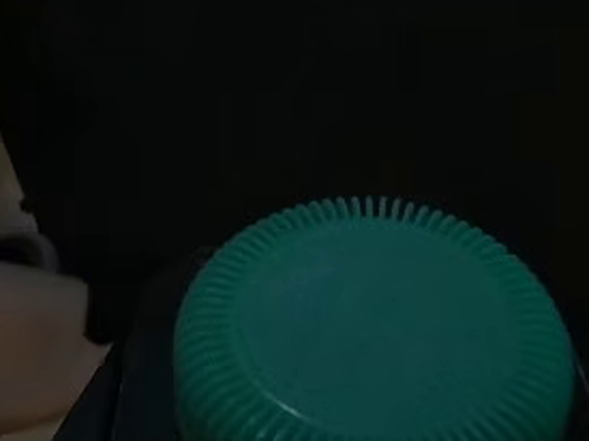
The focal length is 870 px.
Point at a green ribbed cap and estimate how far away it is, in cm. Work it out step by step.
Position in the image: (373, 360)
Endpoints: (178, 405), (568, 405)
Span in pixels = 568 − 178 = 390 px
Actual span ≈ 2.9 cm
Distance = focal length × actual span / span in pixels = 870 × 2.9 / 390 = 6.5 cm
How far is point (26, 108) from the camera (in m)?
0.923
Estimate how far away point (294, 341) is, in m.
0.066
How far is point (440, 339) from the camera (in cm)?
6.6
